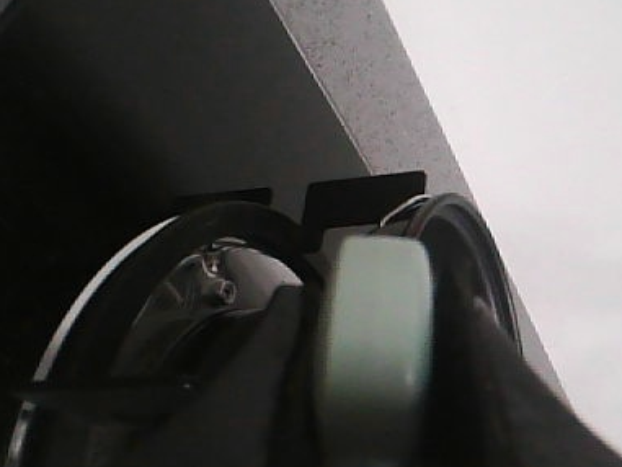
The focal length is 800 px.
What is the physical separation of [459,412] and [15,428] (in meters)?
0.14

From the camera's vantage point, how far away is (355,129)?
398mm

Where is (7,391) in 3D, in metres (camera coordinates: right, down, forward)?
(-0.075, 0.038, 0.212)

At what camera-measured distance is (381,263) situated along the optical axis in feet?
0.36

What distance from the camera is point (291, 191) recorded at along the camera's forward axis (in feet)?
1.10

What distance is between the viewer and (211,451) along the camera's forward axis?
0.08 meters

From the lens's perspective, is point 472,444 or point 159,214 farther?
point 159,214

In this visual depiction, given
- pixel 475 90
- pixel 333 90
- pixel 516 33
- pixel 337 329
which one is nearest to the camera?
pixel 337 329

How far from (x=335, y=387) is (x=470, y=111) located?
403 millimetres

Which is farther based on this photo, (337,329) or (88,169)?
(88,169)

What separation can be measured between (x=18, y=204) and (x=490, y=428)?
6.55 inches

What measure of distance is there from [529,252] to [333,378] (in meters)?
0.51

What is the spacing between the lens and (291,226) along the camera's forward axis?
0.990 ft

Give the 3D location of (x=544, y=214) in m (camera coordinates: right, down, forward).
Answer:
(0.161, -0.012, 0.541)

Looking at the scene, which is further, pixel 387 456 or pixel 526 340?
pixel 526 340

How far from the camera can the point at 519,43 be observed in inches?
16.77

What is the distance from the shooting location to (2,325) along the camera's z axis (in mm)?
212

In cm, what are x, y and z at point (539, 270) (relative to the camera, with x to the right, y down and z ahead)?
(17.2, 2.8, 59.6)

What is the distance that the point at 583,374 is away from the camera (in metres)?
0.70

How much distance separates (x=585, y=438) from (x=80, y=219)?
0.18 m

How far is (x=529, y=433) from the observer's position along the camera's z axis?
0.262ft

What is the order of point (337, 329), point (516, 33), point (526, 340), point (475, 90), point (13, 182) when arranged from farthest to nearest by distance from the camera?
point (526, 340) → point (475, 90) → point (516, 33) → point (13, 182) → point (337, 329)

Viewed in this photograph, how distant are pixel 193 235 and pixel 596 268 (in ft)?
1.33
